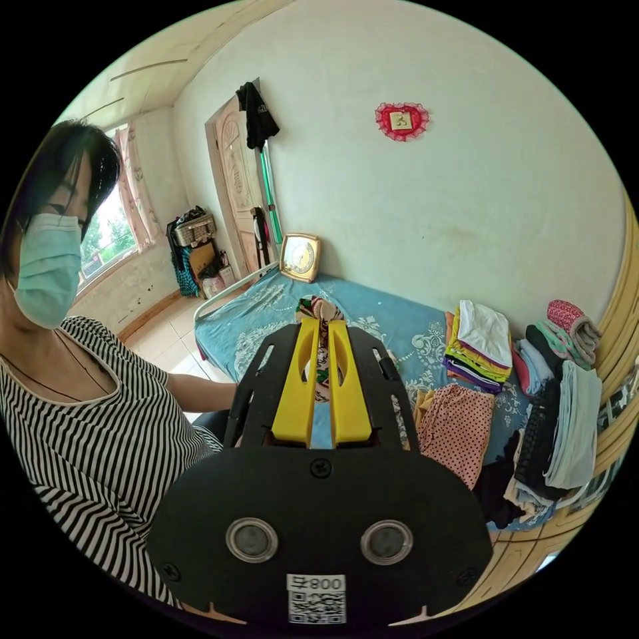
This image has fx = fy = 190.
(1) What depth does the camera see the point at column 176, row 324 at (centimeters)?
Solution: 207.5 centimeters
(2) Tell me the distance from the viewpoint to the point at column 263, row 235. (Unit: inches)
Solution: 55.7 inches
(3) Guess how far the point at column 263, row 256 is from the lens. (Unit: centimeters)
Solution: 151.2 centimeters
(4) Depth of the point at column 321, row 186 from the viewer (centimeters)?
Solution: 100.3 centimeters
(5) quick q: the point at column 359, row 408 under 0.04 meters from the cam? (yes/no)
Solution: No
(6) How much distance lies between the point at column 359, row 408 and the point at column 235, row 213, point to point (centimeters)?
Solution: 232.8 centimeters
